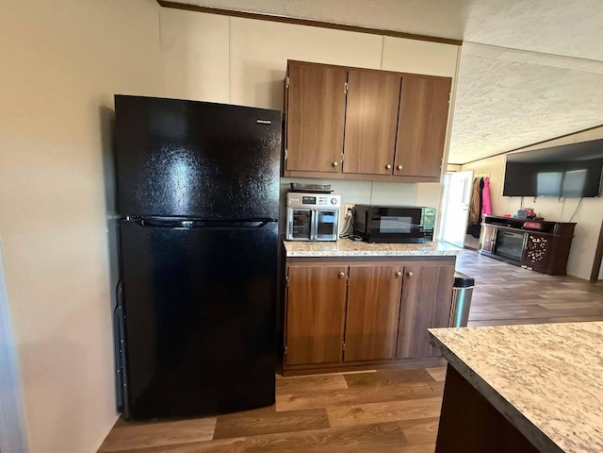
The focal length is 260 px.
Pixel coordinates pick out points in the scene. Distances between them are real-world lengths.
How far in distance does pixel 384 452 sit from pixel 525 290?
3.73 meters

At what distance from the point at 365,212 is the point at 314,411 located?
1366mm

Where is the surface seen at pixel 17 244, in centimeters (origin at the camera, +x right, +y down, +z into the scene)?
(-96, 6, 88)

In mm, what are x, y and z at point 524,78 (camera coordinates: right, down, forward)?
(2424, -1604, 2836)

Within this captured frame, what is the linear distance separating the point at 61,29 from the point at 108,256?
39.1 inches

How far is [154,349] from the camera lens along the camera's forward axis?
1398 millimetres

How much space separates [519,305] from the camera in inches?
128

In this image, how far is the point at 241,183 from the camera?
1378 millimetres

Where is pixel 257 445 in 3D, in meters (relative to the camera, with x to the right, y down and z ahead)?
(-0.23, 1.14, 1.36)

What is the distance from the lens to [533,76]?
9.21 feet

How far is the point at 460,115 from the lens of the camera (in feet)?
12.8

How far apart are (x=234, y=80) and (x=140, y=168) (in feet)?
3.64

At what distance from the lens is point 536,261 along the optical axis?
4.74 meters

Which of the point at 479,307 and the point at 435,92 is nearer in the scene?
the point at 435,92

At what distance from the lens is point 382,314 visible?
185 centimetres

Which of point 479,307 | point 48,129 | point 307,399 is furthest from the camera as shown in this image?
point 479,307

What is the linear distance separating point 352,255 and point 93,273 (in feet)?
4.67

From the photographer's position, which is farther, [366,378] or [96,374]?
[366,378]

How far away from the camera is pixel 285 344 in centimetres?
180

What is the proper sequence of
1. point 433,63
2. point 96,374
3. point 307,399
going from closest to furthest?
point 96,374 → point 307,399 → point 433,63

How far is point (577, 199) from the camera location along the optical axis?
4.50 metres

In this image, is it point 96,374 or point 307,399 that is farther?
point 307,399

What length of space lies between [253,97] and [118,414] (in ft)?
7.32
